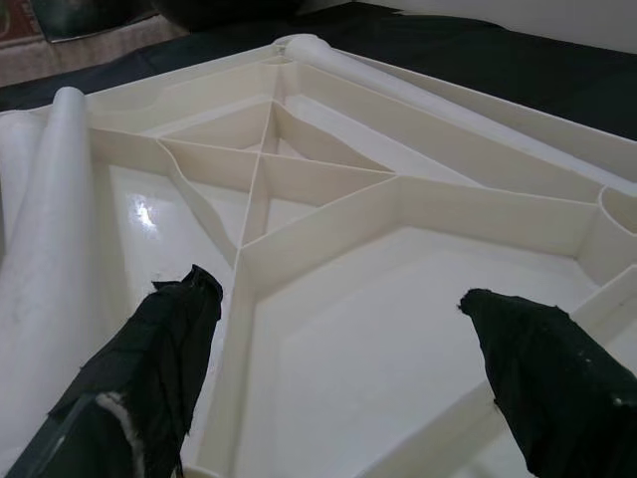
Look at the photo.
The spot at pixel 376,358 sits 0.170 m from the camera.
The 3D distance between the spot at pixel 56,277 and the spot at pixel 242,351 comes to 0.079 m.
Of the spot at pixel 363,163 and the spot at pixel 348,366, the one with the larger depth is the spot at pixel 363,163.
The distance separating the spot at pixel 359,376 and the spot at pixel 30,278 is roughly 0.135 m.
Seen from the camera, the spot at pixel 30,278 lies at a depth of 0.157 m.
